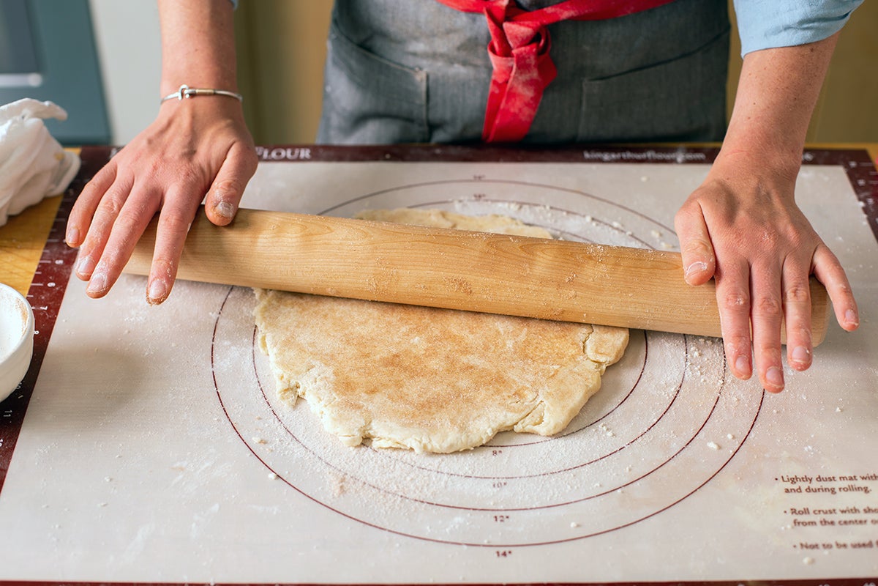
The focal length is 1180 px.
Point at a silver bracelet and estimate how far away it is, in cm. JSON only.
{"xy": [199, 92], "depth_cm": 86.3}
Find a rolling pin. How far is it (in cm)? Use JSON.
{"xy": [452, 272], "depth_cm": 77.0}
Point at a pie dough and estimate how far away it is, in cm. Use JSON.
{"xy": [431, 362], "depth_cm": 75.7}
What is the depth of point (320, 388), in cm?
73.9
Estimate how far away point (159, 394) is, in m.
0.748
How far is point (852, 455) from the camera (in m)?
0.713
